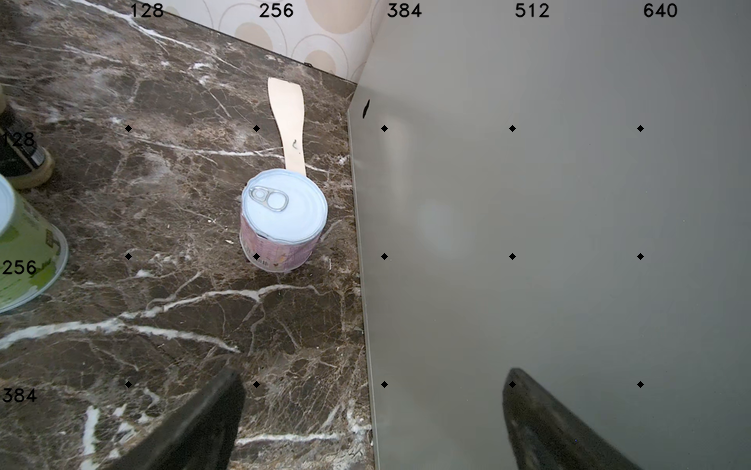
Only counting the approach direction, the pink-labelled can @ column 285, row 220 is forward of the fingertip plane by 15.2 centimetres.
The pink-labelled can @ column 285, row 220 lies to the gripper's left.
